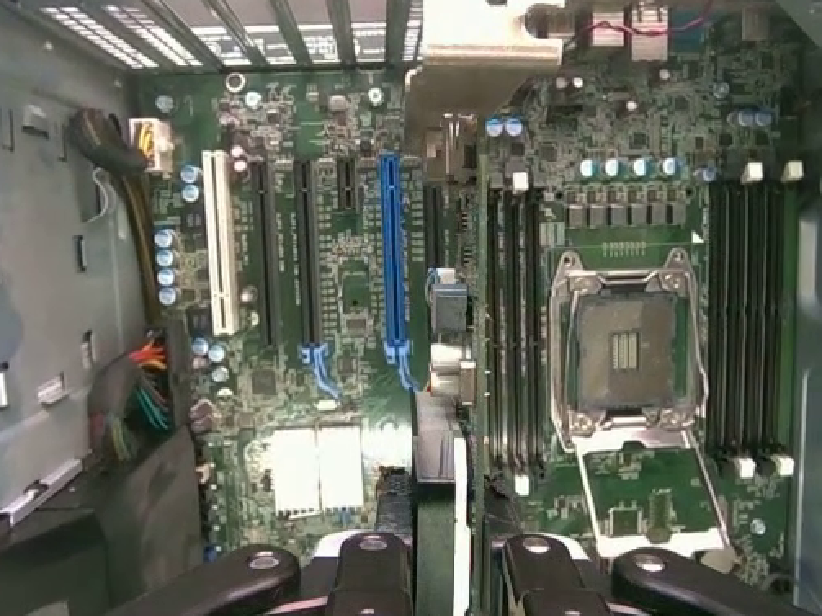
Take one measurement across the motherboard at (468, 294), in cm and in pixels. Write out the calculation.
True size ≈ 31.7 cm
Edges: (160, 289), (793, 300)
Size in the image = √((793 - 160)² + (300 - 289)²) = 633 px
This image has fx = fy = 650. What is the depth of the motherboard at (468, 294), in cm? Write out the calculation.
Depth = focal length × true size / size in the image = 650 × 31.7 / 633 = 32.6 cm
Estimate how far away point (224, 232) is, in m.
0.299
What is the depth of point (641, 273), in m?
0.322
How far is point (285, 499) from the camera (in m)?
0.324
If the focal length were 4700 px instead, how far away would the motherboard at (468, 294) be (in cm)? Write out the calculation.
Depth = focal length × true size / size in the image = 4700 × 31.7 / 633 = 235.4 cm
